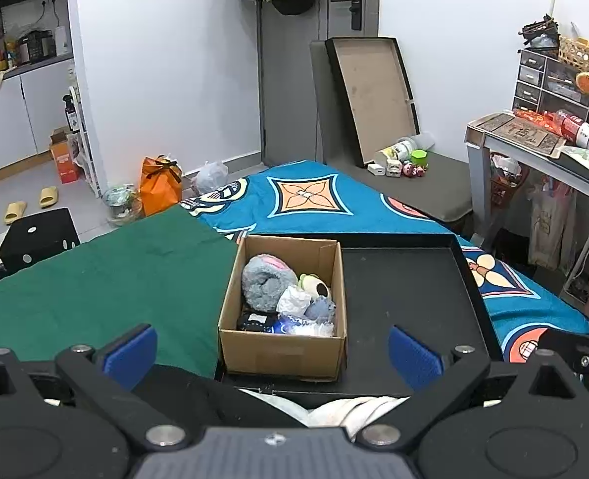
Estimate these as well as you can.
### Give the 3D distance separating the cardboard box at x=284, y=354 and the grey plush toy at x=267, y=283. Answer in centimeters.
13.1

### What depth would a depth sensor at the camera report for the patterned blue sheet at x=304, y=201 in centimeters?
85.6

### Estimate the true distance between the small green-and-white toy at x=312, y=284 and the patterned blue sheet at x=304, y=201. Answer in centimeters.
34.6

### Please determine whether the cardboard box at x=284, y=354 is closer to the camera than the small green-and-white toy at x=312, y=284. True or false?
True

### Could you check which is nearer to the camera, the grey plush toy at x=267, y=283 or the green cloth at x=81, y=285?
grey plush toy

### Measure how much further back point x=106, y=214 is relative to point x=462, y=109. Answer in centimeters.
54.2

### Find which of point x=533, y=150 and point x=249, y=33 lies farther from the camera.
point x=249, y=33

